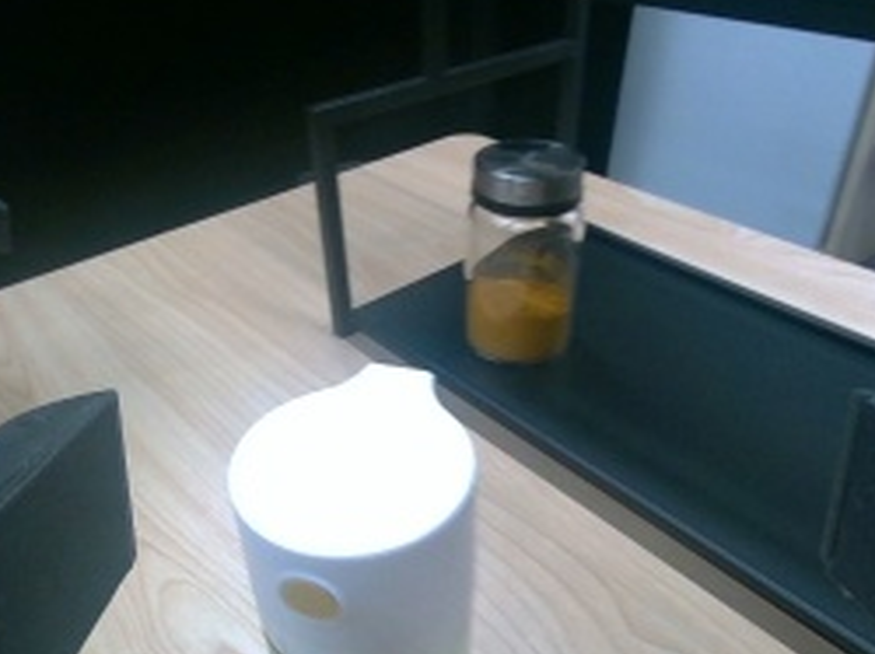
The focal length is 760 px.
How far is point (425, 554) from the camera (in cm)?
20.2
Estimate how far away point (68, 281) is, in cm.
60.1
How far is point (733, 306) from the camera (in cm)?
49.7
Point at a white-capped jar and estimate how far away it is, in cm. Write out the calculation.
Position in the image: (355, 592)
Edge pixels: (250, 575), (474, 575)
Size in pixels = 474 − 250 = 224 px
True size ≈ 6.5 cm
Distance from the camera = focal length × true size ÷ size in pixels = 760 × 6.5 ÷ 224 = 22.1 cm
